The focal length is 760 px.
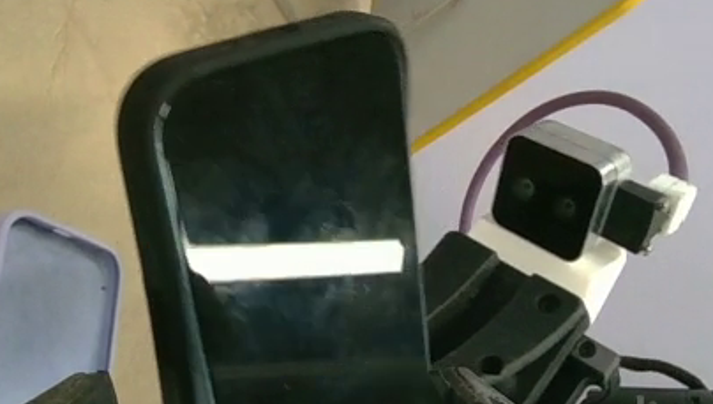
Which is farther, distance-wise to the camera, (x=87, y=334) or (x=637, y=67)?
(x=637, y=67)

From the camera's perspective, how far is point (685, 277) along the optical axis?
0.736 metres

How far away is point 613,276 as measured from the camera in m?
0.291

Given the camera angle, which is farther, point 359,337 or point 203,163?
point 359,337

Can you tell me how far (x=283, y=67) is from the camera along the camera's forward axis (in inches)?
6.17

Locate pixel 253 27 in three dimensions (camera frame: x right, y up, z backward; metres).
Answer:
(-0.068, 0.113, -0.499)

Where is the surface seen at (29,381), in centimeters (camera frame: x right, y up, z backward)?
(-13.1, -7.2, -29.1)

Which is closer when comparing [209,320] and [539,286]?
[209,320]

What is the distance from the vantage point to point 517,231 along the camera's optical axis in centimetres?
30.2

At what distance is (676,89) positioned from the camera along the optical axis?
727 mm

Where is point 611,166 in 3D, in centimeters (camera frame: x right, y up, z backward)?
(9.0, 1.2, -27.6)

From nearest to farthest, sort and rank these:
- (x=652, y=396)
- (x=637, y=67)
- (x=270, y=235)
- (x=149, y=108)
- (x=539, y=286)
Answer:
(x=149, y=108) < (x=270, y=235) < (x=539, y=286) < (x=652, y=396) < (x=637, y=67)

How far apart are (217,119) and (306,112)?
2.3 cm

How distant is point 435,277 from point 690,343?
22.17 inches

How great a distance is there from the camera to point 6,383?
0.921ft

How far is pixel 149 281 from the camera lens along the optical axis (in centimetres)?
14.7

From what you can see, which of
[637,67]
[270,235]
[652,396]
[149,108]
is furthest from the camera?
[637,67]

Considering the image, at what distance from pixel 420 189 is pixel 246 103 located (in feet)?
2.204

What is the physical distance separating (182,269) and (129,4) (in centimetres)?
27.0

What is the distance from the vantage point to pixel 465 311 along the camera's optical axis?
0.264 m

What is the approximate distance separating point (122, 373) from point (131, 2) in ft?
0.602

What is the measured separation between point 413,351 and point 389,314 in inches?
0.61

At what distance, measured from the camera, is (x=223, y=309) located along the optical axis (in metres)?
0.154
